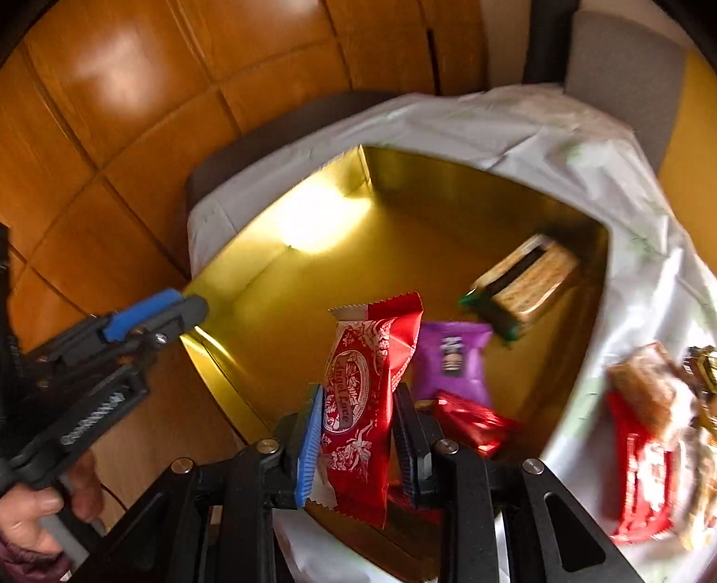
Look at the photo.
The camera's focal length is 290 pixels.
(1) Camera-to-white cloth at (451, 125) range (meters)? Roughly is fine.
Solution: 0.38 meters
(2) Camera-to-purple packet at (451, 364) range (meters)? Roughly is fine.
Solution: 0.15 meters
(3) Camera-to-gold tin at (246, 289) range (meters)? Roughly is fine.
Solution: 0.27 meters
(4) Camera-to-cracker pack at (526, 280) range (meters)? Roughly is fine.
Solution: 0.18 meters
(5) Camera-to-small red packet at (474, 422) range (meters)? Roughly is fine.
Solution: 0.13 meters
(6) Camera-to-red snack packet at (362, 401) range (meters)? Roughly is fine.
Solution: 0.10 meters
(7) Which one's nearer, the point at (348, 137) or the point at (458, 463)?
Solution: the point at (458, 463)
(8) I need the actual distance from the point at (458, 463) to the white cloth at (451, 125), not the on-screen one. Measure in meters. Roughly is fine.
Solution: 0.46 meters
